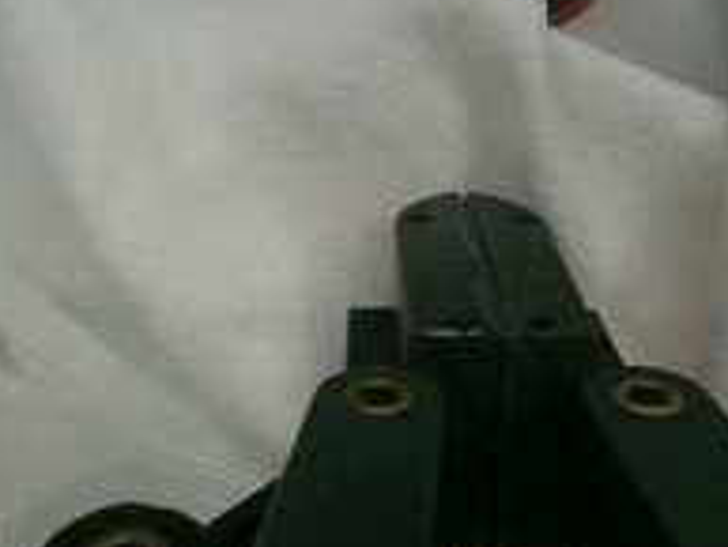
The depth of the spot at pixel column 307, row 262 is 9.4 centimetres.
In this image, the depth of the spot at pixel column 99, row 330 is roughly 9.5 centimetres.
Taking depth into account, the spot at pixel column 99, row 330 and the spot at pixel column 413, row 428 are 4.4 centimetres apart.
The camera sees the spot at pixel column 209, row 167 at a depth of 9.6 centimetres.
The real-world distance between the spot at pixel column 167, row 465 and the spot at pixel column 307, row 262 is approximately 2.6 centimetres.
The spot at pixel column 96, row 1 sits 12.4 centimetres from the camera.
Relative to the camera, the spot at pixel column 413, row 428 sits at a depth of 6.8 centimetres.
